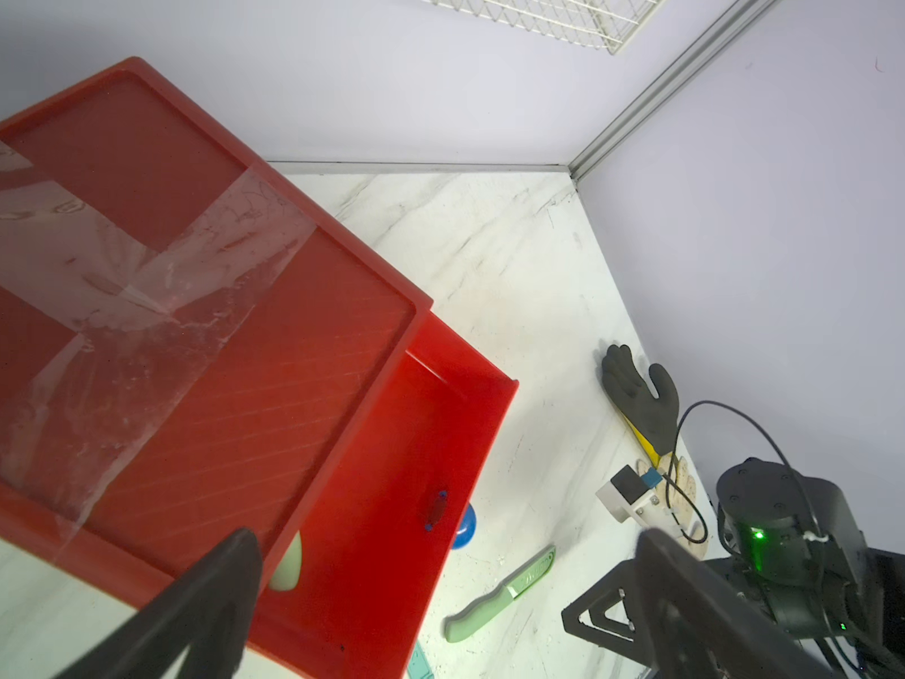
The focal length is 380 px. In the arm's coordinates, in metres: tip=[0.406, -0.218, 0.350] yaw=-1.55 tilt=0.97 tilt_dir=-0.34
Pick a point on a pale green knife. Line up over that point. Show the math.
Pale green knife: pixel (462, 626)
Going straight down, the gripper lands at: (322, 529)
Gap right in the image ~ 0.183 m
Gap up in the image ~ -0.093 m
Image right, in the arm's axes = (cos(yaw), sin(yaw)) = (cos(-1.55), sin(-1.55)) = (0.021, -1.000)
Image up, in the arm's axes = (-sin(yaw), cos(yaw)) = (1.000, 0.021)
Move = gap right * image right + gap up * image up = 0.183 * (0.021, -1.000) + (-0.093) * (1.000, 0.021) = (-0.089, -0.185) m
Target = tip + move = (0.406, -0.218) + (-0.089, -0.185) = (0.317, -0.403) m
Distance to move = sqrt((-0.089)**2 + (-0.185)**2) = 0.205 m
Lined up to begin with (within 0.02 m)? 0.205 >= 0.02, so no
